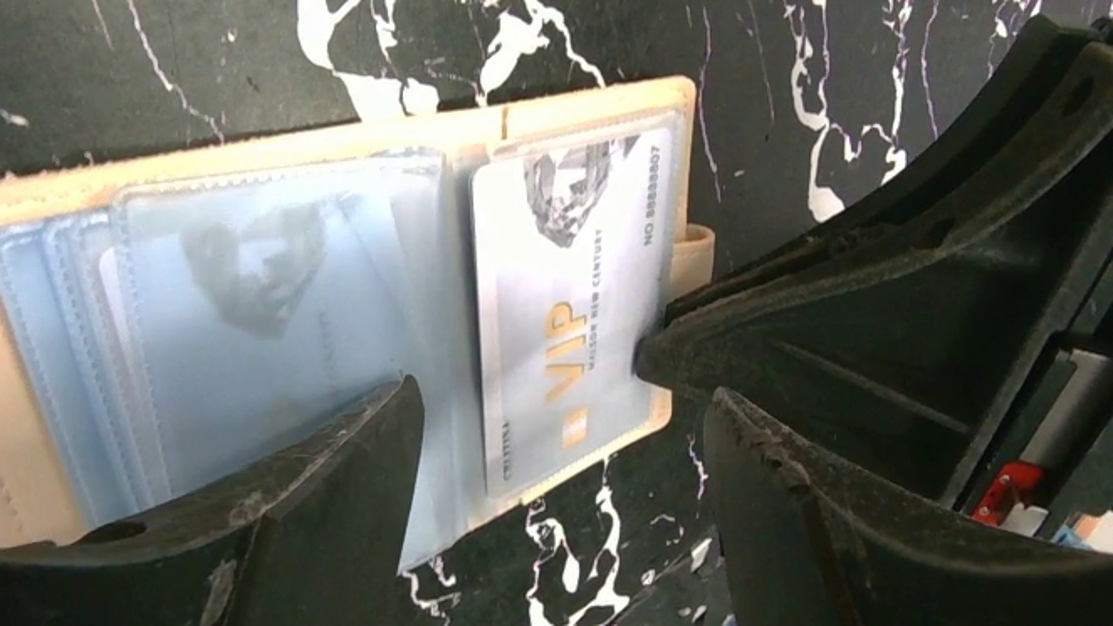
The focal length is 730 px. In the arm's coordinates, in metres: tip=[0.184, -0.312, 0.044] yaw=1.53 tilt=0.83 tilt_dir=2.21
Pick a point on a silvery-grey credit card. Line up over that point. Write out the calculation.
Silvery-grey credit card: pixel (573, 200)
Where the gripper would land: (498, 365)
Offset right in the picture ≈ 0.021 m
Offset up in the picture ≈ 0.035 m
Picture right, in the arm's axes = (cos(yaw), sin(yaw)) = (cos(1.53), sin(1.53)) = (0.041, 0.999)
Picture up, in the arm's axes = (-sin(yaw), cos(yaw)) = (-0.999, 0.041)
Move = offset right × picture right + offset up × picture up = 0.021 × (0.041, 0.999) + 0.035 × (-0.999, 0.041) = (-0.034, 0.022) m
Goal = tip + move = (0.184, -0.312) + (-0.034, 0.022) = (0.150, -0.290) m
Length of the move = √((-0.034)² + 0.022²) = 0.040 m
Lined up to begin with (within 0.02 m)? 0.040 ≥ 0.02, so no
